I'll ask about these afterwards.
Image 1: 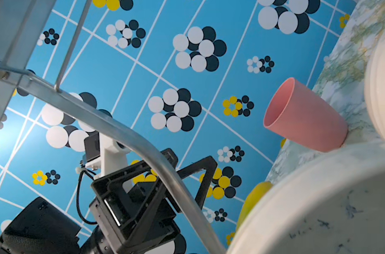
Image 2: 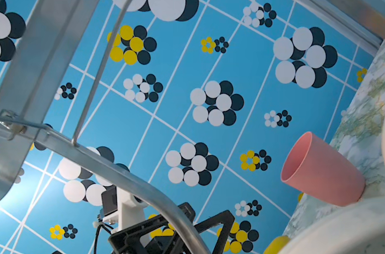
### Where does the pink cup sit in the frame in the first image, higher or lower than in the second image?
Higher

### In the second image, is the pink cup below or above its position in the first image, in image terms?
Below

